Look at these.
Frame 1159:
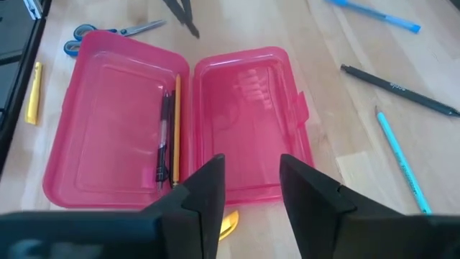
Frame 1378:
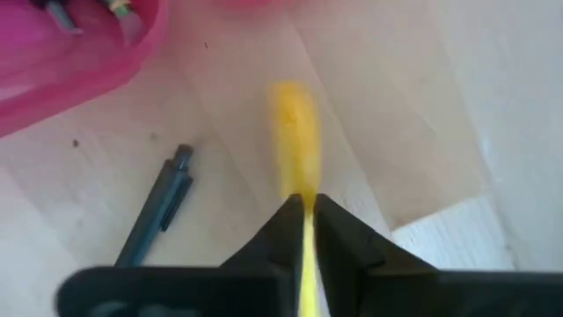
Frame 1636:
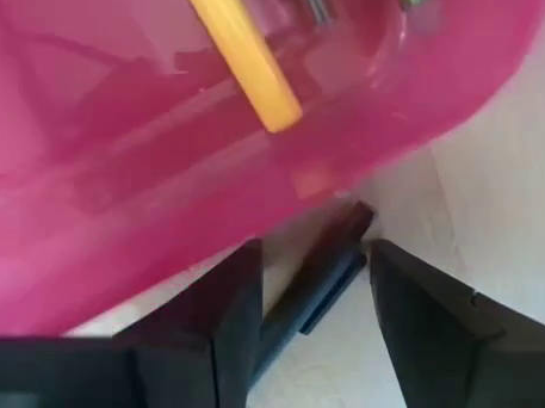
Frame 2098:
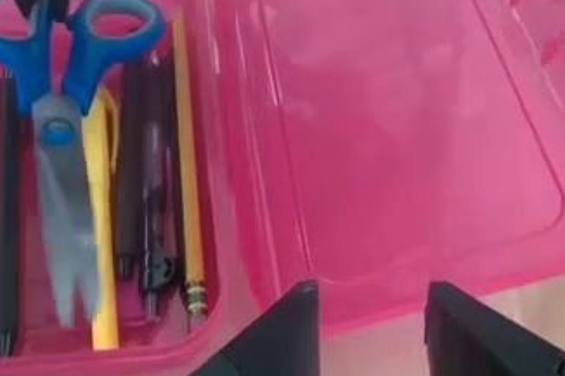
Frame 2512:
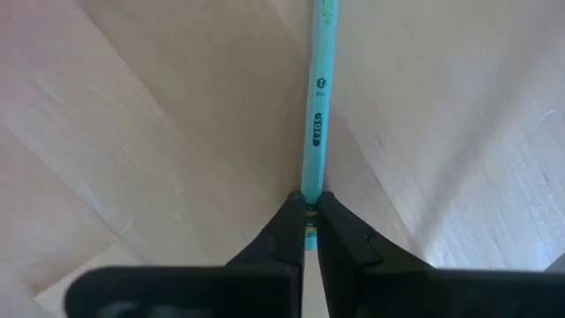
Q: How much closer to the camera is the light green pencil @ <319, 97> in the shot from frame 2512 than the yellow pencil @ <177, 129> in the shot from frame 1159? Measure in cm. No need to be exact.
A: 23 cm.
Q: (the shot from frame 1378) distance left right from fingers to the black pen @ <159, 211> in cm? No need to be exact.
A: Left 6 cm.
